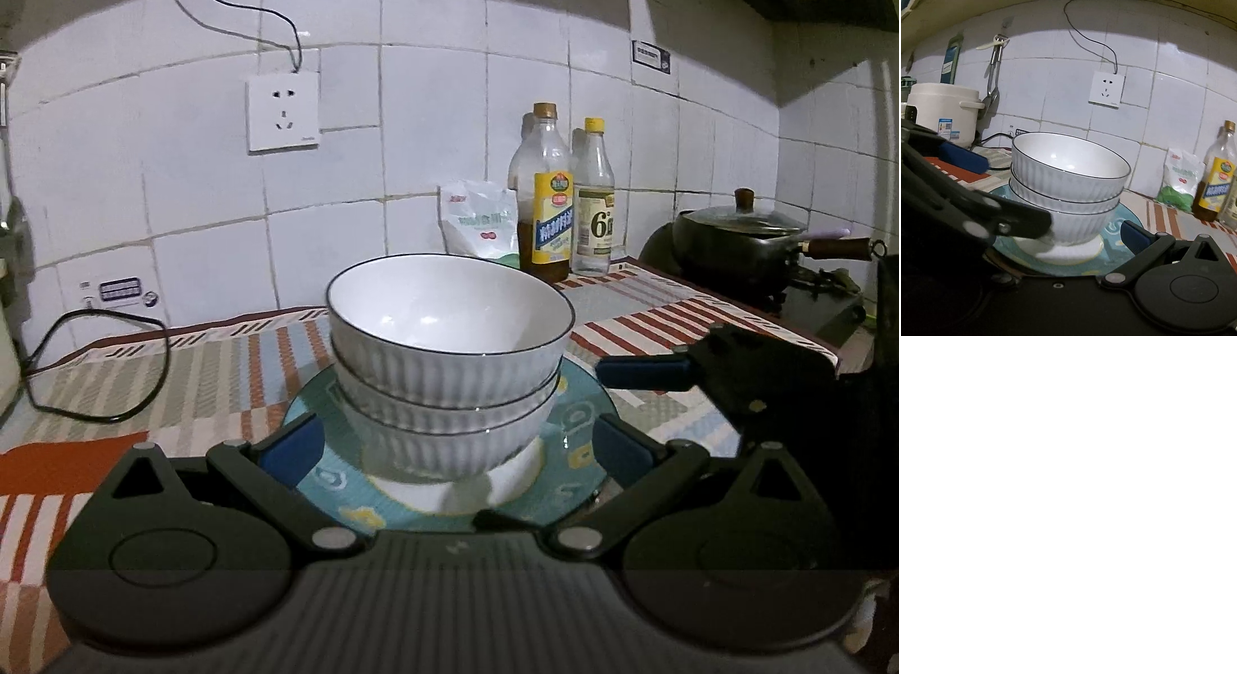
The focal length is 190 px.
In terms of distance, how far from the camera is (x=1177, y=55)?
1.312 ft

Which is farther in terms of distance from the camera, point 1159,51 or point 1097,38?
point 1097,38

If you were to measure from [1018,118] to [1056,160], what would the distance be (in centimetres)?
43.3

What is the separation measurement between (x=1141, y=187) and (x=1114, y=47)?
0.406 meters

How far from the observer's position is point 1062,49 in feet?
1.680

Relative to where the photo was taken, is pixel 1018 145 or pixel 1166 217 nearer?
pixel 1018 145

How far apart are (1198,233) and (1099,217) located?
0.309 meters

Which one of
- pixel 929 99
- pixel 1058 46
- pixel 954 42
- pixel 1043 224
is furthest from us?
pixel 954 42

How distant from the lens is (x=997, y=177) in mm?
410

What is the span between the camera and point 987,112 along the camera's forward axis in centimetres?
65.1

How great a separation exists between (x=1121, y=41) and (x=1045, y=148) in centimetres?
44.3

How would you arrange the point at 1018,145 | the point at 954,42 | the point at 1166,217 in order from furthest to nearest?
the point at 954,42 → the point at 1166,217 → the point at 1018,145

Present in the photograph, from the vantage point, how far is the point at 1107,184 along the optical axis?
149mm

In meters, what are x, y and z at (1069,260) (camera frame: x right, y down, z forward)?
(0.001, 0.093, 0.177)

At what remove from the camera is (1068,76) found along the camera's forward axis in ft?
1.718

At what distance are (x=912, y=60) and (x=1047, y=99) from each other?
114.8 cm

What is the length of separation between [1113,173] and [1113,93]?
0.359 metres

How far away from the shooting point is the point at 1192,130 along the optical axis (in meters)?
0.431

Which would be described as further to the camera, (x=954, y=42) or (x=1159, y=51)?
(x=954, y=42)

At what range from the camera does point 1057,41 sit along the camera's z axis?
0.511 m

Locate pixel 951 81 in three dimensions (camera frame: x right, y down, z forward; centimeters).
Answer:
(-51.0, -39.5, 67.5)

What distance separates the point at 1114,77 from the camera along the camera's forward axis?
1.555ft

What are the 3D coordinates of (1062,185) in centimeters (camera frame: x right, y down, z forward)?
(-0.5, 1.3, 14.3)
